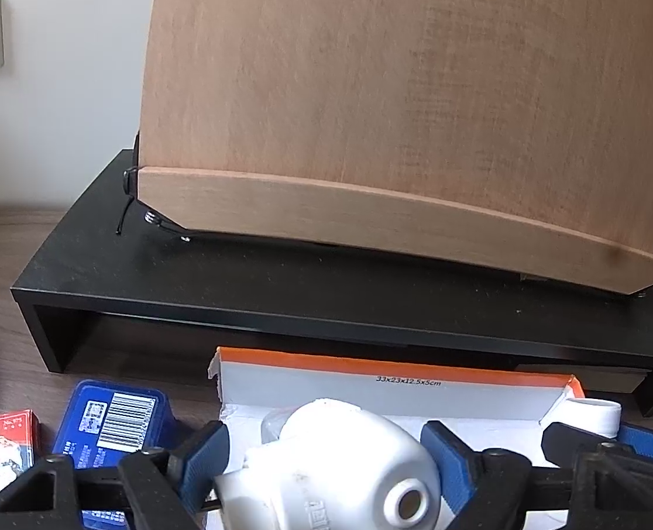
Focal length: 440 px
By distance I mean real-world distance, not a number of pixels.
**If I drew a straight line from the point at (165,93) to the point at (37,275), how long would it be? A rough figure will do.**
13 centimetres.

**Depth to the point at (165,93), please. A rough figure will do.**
23 centimetres.

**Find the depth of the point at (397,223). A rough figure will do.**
25 centimetres.

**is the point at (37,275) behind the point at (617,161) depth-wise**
No.

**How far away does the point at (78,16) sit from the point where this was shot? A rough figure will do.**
30 centimetres.

